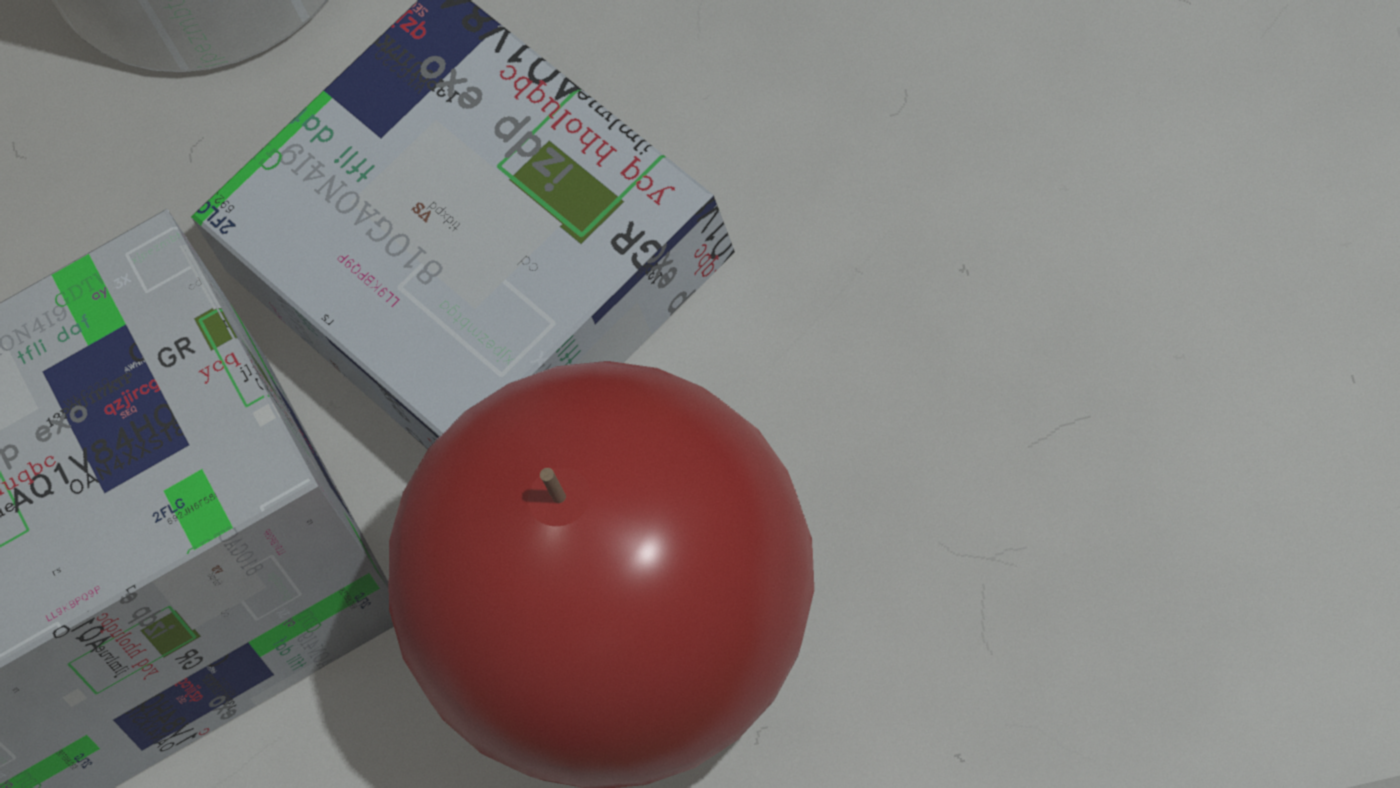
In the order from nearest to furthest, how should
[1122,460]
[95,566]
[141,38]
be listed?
[95,566], [1122,460], [141,38]

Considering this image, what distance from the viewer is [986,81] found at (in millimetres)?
765

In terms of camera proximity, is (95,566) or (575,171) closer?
(95,566)

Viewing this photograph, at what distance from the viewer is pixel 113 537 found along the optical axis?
2.226 feet

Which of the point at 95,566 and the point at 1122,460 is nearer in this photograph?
the point at 95,566

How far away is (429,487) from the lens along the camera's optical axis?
26.56 inches

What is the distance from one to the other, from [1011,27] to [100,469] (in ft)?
0.71

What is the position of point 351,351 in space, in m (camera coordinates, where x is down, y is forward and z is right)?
(-0.009, 0.734, -0.070)

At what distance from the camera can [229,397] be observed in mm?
687

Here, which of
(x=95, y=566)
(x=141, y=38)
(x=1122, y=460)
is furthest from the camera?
(x=141, y=38)

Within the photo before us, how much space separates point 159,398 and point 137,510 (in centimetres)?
2.3

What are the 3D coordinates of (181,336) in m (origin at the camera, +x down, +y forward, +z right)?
(-0.011, 0.694, -0.098)

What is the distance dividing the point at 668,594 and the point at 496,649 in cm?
3.3

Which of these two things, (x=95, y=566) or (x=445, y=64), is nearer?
(x=95, y=566)

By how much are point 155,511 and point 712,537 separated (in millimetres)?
105

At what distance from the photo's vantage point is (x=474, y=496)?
2.181ft

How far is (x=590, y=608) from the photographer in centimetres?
65.4

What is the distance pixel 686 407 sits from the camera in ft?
2.21

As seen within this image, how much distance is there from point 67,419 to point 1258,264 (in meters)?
0.24

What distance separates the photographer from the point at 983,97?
76.3 centimetres

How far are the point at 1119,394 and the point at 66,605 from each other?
211 mm

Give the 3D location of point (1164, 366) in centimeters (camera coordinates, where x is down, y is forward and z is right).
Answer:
(-0.5, 73.0, 9.2)

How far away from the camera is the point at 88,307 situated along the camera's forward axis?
0.70 metres
